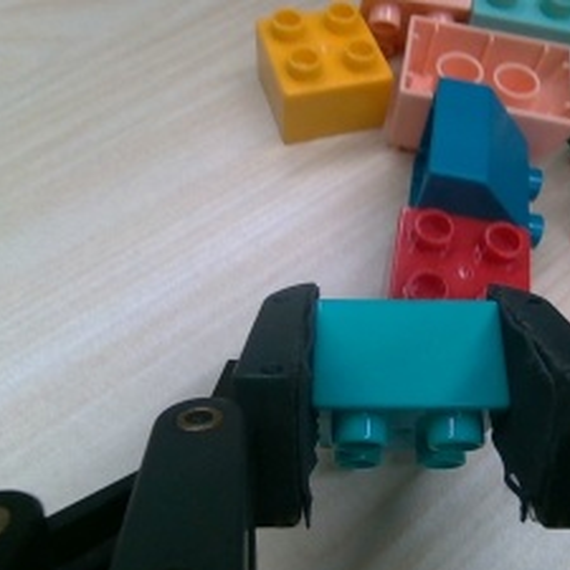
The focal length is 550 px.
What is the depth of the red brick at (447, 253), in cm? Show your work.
Physical span ≈ 3.2 cm
Edges: (393, 253), (530, 253)
Span in the image = 530 - 393 = 137 px
Distance = focal length * physical span / span in the image = 550 * 3.2 / 137 = 12.8 cm
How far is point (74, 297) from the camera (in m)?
0.13
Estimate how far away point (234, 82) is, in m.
0.17
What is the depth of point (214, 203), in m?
0.15
